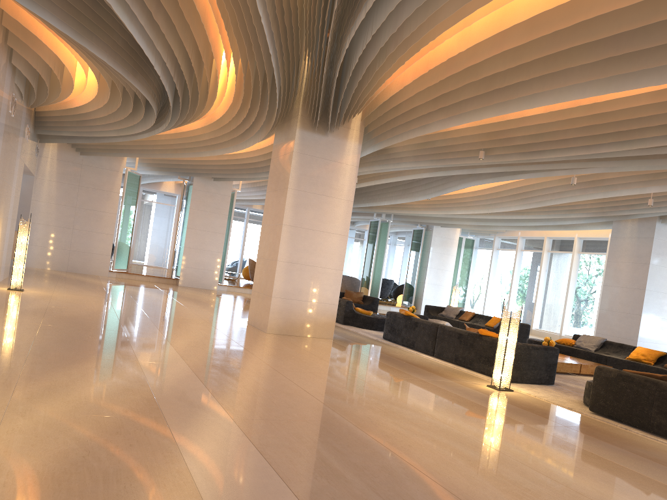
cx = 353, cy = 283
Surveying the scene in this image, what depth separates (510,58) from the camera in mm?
6428

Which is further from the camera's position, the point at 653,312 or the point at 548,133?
the point at 653,312

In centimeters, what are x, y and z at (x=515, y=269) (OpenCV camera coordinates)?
(606, -50, 2161)

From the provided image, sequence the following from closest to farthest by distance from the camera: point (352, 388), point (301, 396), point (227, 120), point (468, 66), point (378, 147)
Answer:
point (301, 396)
point (352, 388)
point (468, 66)
point (378, 147)
point (227, 120)

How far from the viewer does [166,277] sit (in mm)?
18566

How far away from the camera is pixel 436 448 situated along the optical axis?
4.44m

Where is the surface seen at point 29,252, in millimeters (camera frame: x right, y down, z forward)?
(-9458, -888, 16868)

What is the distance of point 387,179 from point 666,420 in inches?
360

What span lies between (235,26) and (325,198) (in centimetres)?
372

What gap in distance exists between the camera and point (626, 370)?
6615 millimetres

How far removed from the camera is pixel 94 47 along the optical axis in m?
7.29

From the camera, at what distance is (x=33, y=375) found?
4816 millimetres

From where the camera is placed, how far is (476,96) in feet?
24.7

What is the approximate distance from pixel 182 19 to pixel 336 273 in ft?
15.9

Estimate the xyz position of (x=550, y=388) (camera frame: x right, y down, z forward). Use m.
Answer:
(2.84, 1.51, 8.31)

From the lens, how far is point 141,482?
3.00 metres

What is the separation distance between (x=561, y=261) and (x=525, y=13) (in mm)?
15372

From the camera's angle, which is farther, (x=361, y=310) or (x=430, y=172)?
(x=361, y=310)

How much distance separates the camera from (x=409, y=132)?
9302mm

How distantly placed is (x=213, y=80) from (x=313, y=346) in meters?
5.62

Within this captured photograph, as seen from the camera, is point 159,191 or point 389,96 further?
point 159,191

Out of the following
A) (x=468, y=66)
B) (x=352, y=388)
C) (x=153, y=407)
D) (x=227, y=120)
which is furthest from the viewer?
(x=227, y=120)

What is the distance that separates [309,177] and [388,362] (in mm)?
3534
